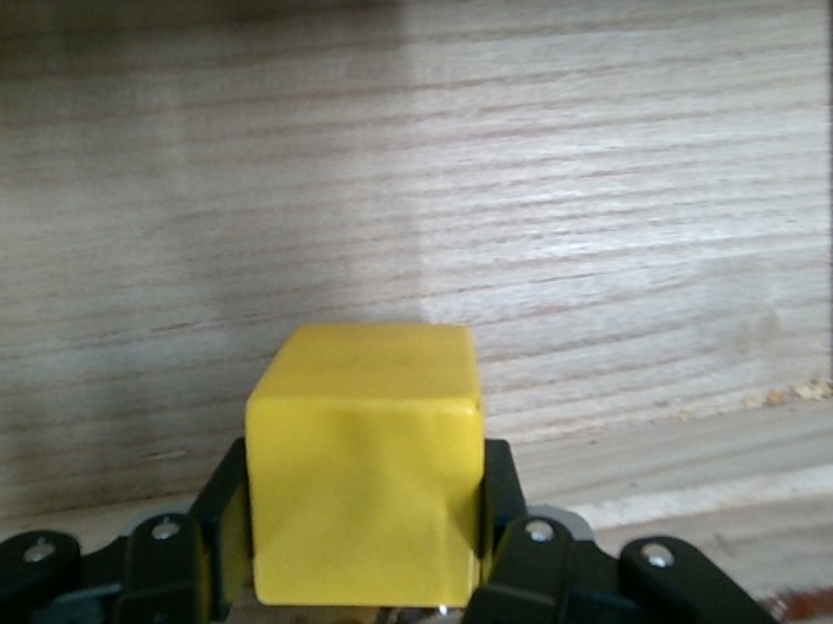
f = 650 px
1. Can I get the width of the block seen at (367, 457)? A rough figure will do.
Somewhere near 50 millimeters.
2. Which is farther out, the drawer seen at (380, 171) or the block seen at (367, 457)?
It would be the drawer.
